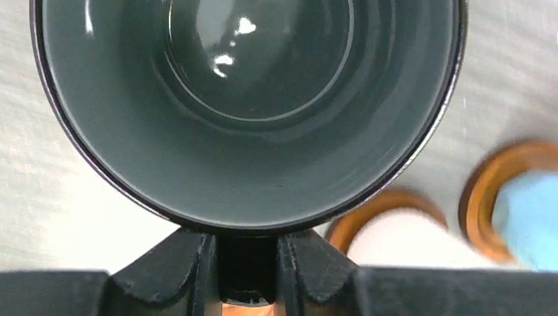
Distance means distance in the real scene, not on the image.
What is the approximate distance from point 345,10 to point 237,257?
71 mm

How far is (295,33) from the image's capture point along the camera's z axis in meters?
0.12

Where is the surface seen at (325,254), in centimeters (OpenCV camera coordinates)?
(1.0, 2.0, 9.2)

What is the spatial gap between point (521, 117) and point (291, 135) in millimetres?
312

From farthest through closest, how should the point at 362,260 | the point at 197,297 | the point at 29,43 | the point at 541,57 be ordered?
1. the point at 541,57
2. the point at 362,260
3. the point at 29,43
4. the point at 197,297

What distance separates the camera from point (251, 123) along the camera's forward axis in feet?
0.41

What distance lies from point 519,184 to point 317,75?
0.30 meters

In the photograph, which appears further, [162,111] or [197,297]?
[162,111]

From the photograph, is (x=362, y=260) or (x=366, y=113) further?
(x=362, y=260)

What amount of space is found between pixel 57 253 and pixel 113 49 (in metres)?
0.24

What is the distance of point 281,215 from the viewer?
0.10m

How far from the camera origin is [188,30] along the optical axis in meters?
0.12

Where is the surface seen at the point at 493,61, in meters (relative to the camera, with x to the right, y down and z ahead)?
(0.164, -0.074, 0.340)

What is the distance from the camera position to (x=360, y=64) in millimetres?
115

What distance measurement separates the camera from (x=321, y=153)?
11.2 centimetres

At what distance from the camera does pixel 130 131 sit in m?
0.10

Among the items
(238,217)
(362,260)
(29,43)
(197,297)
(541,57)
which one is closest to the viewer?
(197,297)

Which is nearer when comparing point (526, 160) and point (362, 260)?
point (362, 260)

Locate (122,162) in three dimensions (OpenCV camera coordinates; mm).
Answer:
(-37, 1, 99)

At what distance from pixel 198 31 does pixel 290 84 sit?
3.1 cm

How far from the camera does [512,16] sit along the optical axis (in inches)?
13.07

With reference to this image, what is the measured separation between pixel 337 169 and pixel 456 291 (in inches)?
2.86

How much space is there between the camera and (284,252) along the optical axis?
94mm
